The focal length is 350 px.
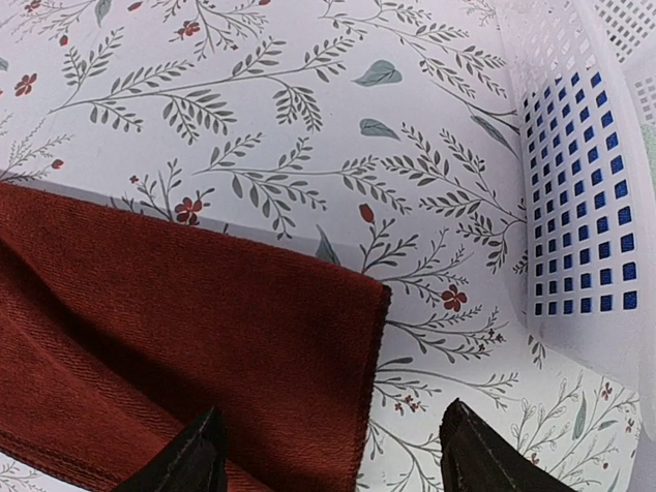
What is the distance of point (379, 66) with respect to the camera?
19.0 cm

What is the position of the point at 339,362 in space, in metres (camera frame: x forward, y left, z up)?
(0.151, -0.005, -0.052)

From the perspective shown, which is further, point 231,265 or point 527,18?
point 527,18

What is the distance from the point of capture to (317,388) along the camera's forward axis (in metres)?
0.147

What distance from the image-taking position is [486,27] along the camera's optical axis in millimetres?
223

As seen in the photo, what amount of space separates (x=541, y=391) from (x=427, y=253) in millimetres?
118

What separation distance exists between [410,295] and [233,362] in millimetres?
89

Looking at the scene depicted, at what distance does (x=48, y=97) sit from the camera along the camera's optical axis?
0.471 feet

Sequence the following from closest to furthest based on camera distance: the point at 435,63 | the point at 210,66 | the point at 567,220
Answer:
the point at 567,220, the point at 210,66, the point at 435,63

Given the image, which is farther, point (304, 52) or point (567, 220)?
point (304, 52)

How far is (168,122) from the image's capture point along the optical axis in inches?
6.19

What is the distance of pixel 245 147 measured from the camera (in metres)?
0.164

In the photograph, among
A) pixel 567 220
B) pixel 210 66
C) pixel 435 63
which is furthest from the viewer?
pixel 435 63

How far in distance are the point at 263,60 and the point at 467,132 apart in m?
0.127

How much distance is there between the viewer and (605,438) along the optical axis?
0.609ft

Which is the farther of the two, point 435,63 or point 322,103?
point 435,63

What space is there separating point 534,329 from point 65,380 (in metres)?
0.232

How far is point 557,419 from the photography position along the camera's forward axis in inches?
6.99

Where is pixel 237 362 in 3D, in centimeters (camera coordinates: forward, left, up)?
(14.1, 3.8, -4.9)

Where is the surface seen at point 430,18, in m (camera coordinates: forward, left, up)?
(0.210, -0.074, 0.164)

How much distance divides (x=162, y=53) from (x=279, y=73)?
69 millimetres

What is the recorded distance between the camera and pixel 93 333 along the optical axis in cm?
12.9

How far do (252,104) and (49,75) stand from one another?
13.1 cm
